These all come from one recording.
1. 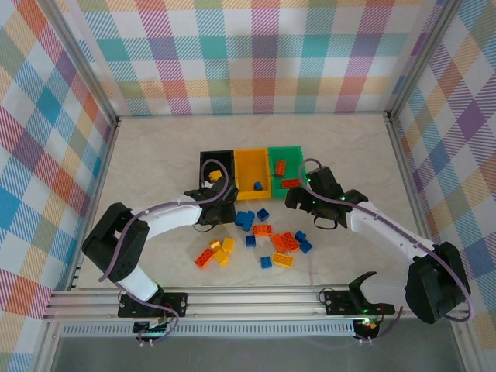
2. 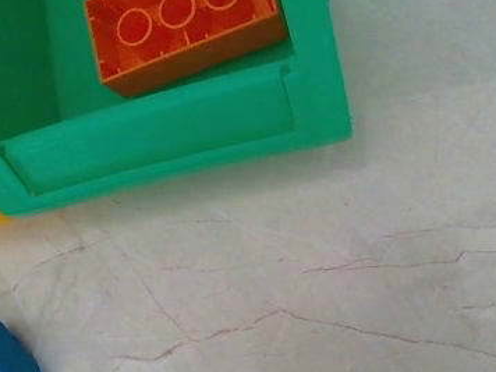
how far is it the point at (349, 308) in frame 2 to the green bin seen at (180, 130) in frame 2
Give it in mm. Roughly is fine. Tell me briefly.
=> I'd say 81 millimeters.
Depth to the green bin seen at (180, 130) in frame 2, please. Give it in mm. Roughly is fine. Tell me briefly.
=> That's 163 millimeters.
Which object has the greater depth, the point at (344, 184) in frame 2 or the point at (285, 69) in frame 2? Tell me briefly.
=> The point at (344, 184) in frame 2 is further away.
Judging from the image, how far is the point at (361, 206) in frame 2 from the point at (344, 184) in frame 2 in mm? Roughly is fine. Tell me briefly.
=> About 9 millimeters, straight-line.
